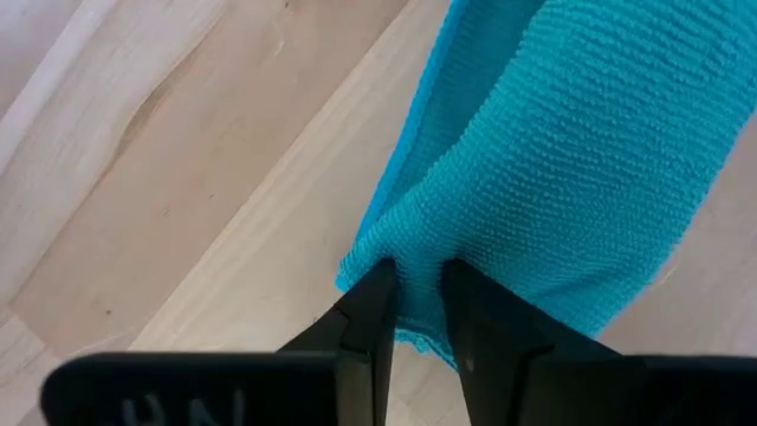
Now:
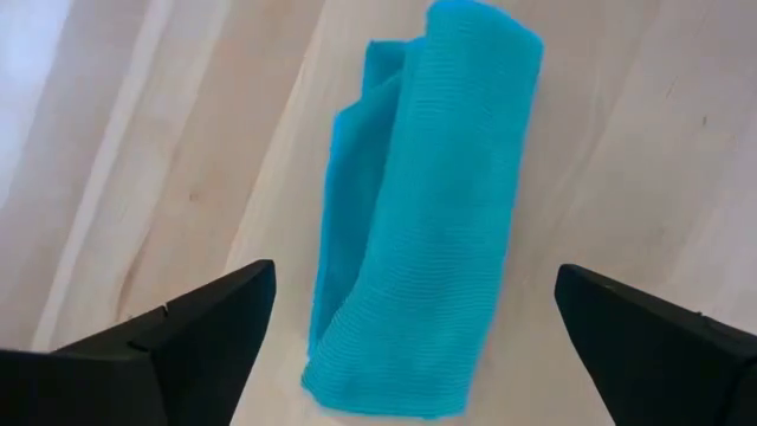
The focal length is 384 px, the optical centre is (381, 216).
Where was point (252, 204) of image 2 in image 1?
[383, 25]
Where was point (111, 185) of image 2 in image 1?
out of view
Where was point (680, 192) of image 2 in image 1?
out of view
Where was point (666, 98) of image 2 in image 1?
out of view
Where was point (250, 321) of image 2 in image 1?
on the gripper
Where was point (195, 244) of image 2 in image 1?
[268, 62]
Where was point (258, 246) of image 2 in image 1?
[371, 95]
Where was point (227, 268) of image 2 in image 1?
[309, 114]
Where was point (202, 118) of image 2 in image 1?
out of view
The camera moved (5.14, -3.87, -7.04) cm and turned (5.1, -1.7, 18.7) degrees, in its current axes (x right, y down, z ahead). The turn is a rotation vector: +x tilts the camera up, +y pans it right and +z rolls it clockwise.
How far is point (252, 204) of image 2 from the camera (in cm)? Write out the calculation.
Match in image 1: (383, 25)
Lens distortion: small
Corrected for the turn = (383, 25) rotated by (-5.1, 1.7, -18.7) degrees = (340, 73)
Parallax in y = 73 - 204 = -131 px
Pixels from centre = 73 - 216 = -143 px
Depth = (focal length * move down - pixels from centre * move ahead) / parallax = (384 * (-3.87) - (-143) * (-7.04)) / (-131) = (-1486.08 - 1006.72) / (-131) = -2492.8 / (-131) = 19.0 cm
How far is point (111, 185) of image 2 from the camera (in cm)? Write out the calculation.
Match in image 1: out of view, so can't triangulate
Estimated depth ≈ 20.5 cm
